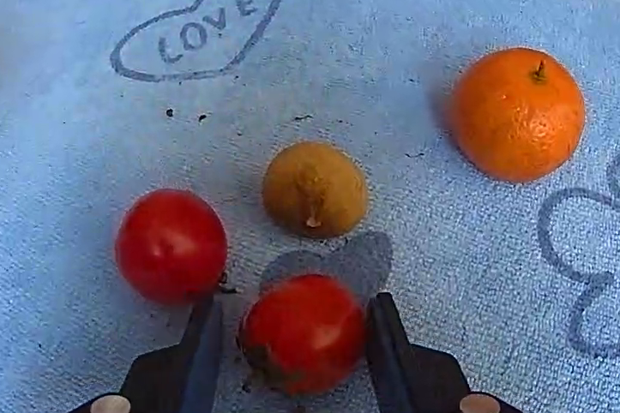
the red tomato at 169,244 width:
2.8 centimeters.
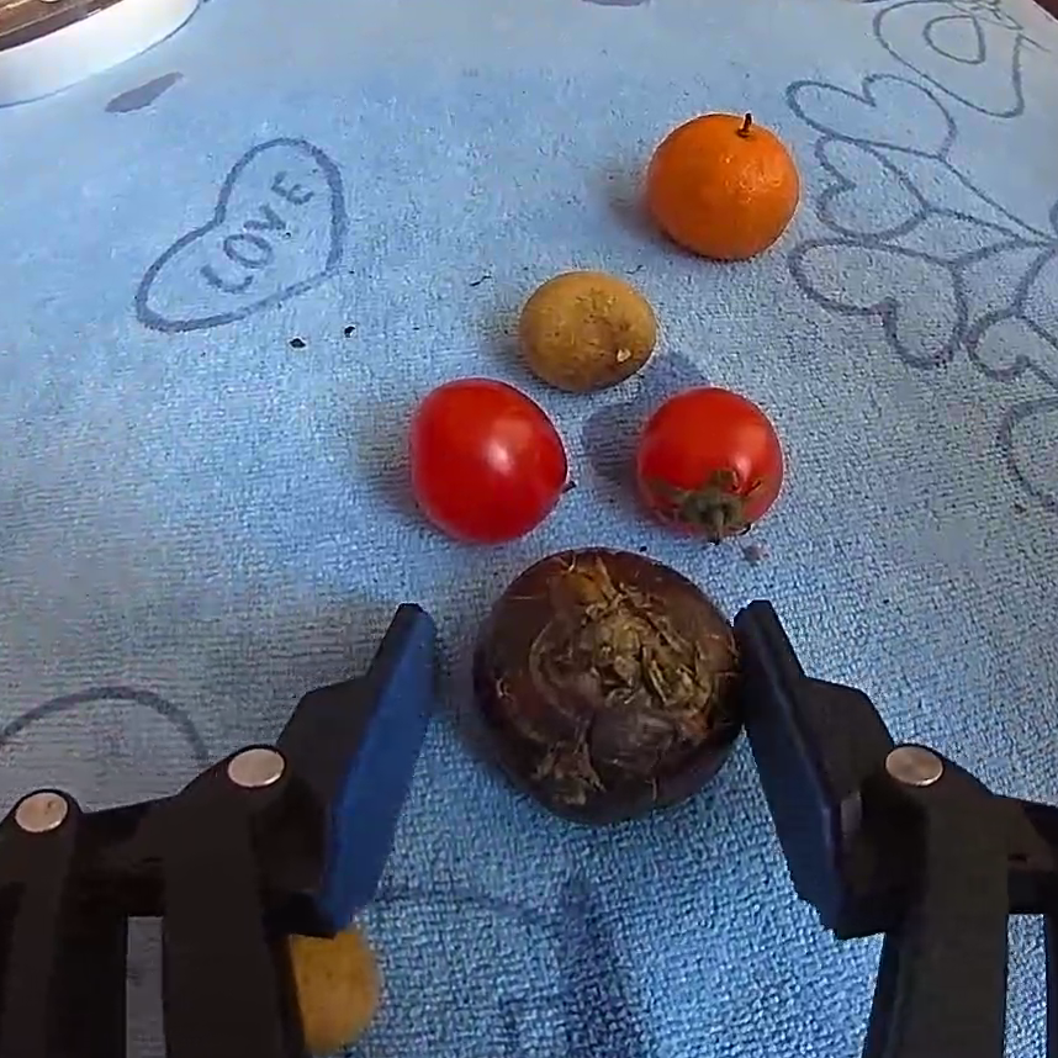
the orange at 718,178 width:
3.8 centimeters.
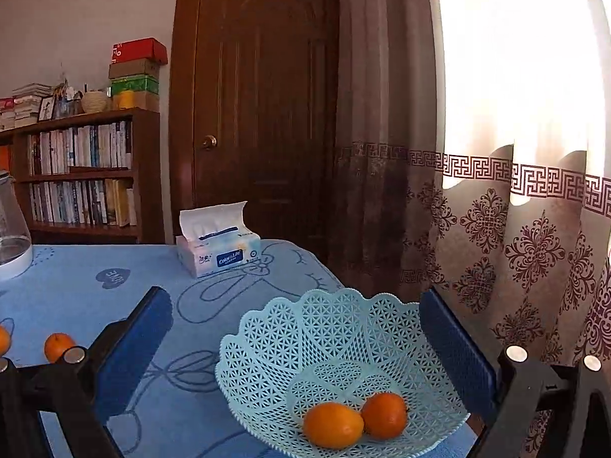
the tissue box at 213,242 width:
14.1 centimeters.
